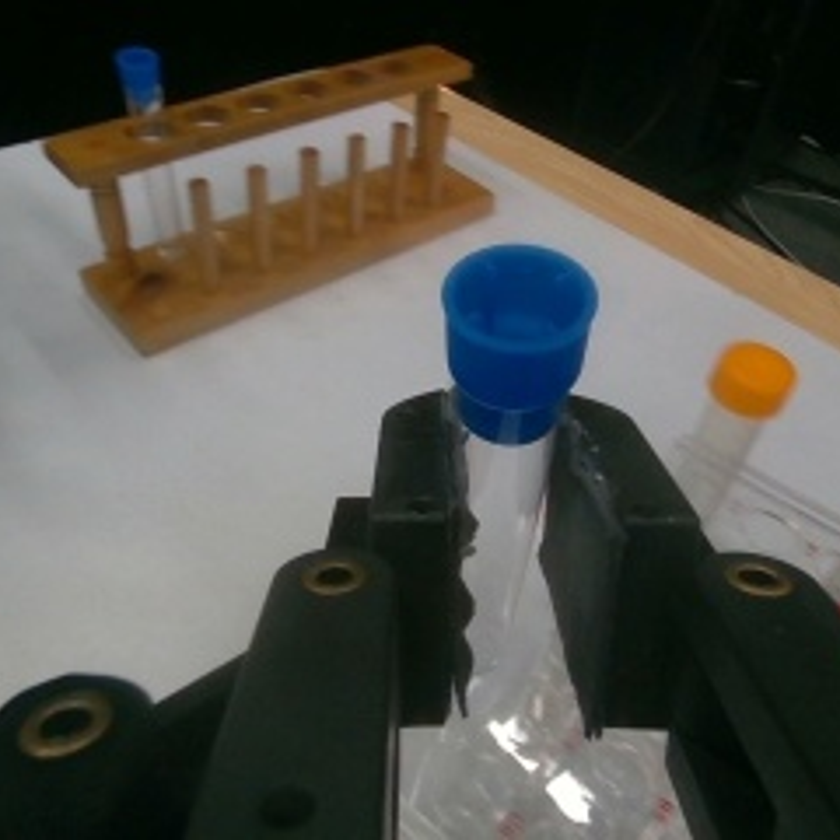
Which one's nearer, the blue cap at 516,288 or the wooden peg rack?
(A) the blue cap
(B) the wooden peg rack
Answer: A
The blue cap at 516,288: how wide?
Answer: 12 mm.
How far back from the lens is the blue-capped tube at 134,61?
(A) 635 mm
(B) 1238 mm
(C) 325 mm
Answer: C
